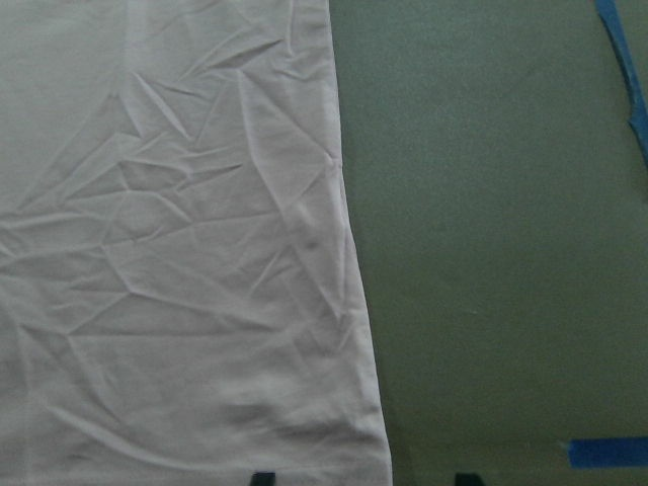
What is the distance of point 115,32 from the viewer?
25.8 centimetres

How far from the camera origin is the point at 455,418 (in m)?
0.18

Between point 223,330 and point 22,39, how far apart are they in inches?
8.10

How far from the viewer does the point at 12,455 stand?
0.19 meters

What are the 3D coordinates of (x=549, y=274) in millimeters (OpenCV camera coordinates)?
(95, 14, 199)

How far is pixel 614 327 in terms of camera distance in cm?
19.0

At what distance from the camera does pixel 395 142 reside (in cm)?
22.4

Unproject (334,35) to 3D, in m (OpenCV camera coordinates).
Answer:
(0.005, -0.108, 0.247)

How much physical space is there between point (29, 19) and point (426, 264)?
0.26 m

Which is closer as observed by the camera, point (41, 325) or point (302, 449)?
point (302, 449)

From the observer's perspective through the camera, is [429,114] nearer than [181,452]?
No

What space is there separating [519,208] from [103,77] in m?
0.22

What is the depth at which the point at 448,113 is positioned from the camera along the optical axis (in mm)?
227

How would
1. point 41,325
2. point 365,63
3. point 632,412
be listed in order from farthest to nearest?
1. point 365,63
2. point 41,325
3. point 632,412

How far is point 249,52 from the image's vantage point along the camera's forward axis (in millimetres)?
247

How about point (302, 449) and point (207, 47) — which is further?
point (207, 47)

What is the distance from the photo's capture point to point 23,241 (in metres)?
0.22

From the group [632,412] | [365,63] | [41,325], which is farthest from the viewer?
[365,63]

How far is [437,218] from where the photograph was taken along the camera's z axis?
0.21m

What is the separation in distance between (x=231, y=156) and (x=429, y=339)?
0.412 ft

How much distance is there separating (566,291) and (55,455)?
22.1 cm

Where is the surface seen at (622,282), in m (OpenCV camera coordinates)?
(0.124, 0.017, 0.195)

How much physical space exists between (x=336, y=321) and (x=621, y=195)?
0.14 m
